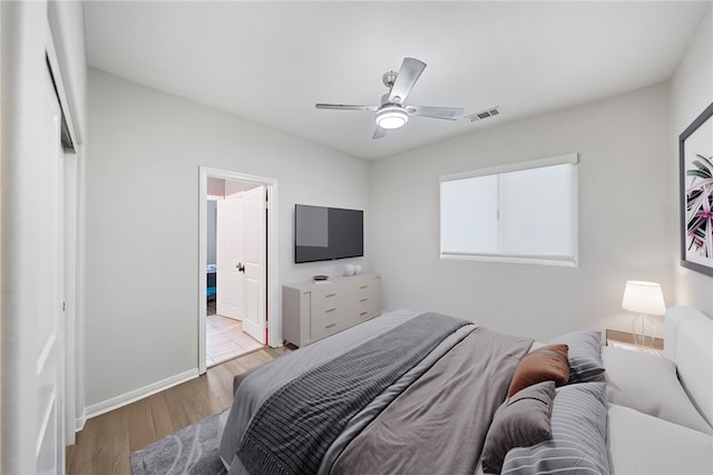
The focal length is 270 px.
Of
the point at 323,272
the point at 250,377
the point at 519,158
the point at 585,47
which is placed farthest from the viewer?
the point at 323,272

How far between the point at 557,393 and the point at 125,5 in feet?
9.77

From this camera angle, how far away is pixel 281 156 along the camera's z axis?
3402 millimetres

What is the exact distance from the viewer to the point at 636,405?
3.97 feet

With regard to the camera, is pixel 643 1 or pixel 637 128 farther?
pixel 637 128

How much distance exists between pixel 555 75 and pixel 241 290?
434 cm

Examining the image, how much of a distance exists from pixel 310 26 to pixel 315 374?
6.80ft

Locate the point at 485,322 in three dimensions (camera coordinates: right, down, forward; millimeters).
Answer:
(1563, 1035, 3332)

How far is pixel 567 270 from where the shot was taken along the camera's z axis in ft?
9.22

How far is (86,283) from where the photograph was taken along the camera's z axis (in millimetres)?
2098

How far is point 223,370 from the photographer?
2.81m

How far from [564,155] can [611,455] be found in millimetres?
2765

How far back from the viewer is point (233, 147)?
116 inches

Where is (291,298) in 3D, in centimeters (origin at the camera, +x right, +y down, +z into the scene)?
(-79, 73, 332)

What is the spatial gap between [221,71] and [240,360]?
9.23 feet

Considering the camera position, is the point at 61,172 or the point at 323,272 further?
the point at 323,272

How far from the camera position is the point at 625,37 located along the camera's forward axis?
1825 mm

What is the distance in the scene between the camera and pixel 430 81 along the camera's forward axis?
2320 mm

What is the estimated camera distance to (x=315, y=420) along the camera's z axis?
1148 millimetres

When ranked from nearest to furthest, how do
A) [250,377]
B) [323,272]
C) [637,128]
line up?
[250,377]
[637,128]
[323,272]

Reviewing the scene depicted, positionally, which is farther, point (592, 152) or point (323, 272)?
point (323, 272)

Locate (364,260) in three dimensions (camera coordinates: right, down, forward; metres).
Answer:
(0.14, 0.38, 4.62)

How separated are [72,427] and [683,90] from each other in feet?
15.9
